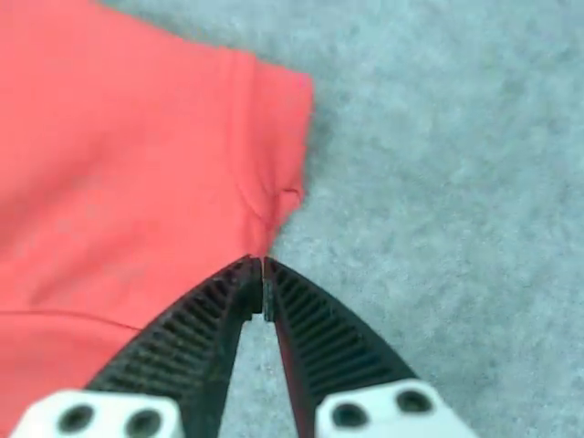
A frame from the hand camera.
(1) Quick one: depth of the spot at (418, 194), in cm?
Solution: 18.2 cm
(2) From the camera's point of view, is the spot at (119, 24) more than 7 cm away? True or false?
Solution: true
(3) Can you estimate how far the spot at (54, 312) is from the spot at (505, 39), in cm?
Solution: 21.5 cm
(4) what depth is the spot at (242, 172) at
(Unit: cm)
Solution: 15.9 cm
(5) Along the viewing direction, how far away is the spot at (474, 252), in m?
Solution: 0.191 m
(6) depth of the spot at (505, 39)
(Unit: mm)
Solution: 173 mm
